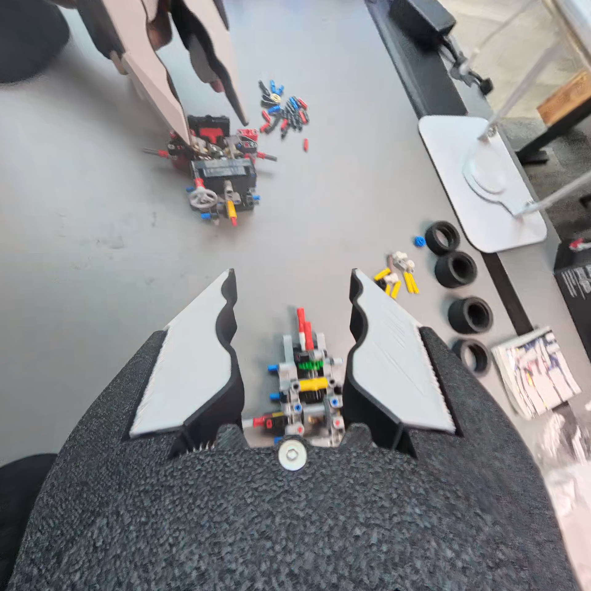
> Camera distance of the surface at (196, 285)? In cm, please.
23.2
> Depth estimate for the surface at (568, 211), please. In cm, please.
163.3
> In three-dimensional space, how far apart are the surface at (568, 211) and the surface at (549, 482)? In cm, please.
220.4
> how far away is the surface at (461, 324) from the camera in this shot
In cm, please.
28.1
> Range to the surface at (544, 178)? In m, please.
1.659
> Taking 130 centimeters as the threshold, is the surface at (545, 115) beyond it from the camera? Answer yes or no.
Yes.
